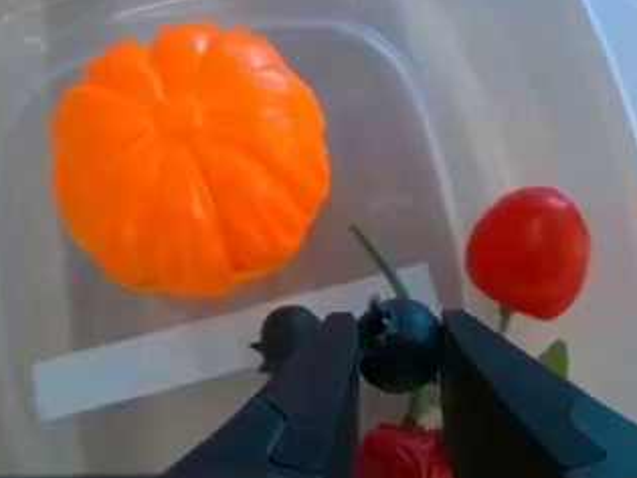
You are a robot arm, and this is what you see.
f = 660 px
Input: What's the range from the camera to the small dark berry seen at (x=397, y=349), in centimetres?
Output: 10.2 cm
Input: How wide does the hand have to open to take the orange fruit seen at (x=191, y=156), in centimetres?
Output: 4.9 cm
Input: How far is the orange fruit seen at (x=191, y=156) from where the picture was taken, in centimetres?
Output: 11.3 cm
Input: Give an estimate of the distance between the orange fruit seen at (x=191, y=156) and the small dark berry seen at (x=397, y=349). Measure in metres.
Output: 0.048 m
